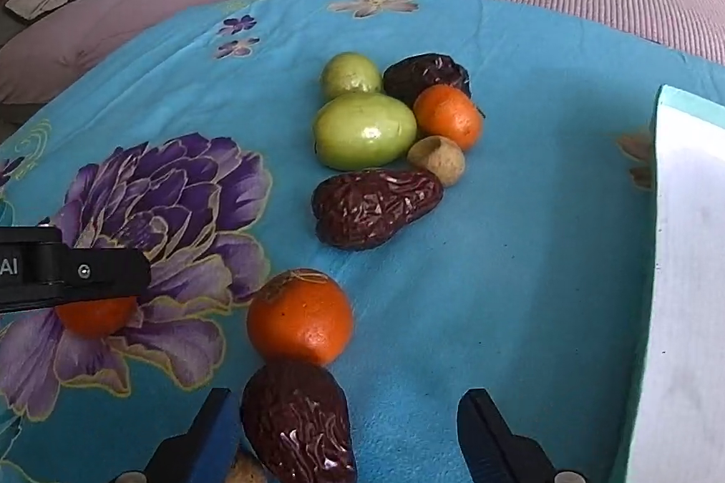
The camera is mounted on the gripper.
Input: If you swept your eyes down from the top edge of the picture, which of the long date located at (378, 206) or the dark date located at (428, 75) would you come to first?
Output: the dark date
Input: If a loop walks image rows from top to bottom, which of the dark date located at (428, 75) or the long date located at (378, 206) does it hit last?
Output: the long date
